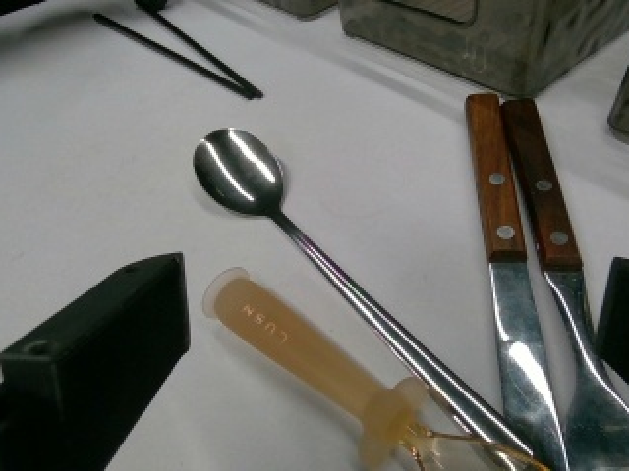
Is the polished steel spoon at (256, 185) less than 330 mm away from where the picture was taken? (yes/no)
yes

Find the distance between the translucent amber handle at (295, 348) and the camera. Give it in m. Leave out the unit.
0.131

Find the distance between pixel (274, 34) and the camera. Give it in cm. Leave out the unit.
31.6

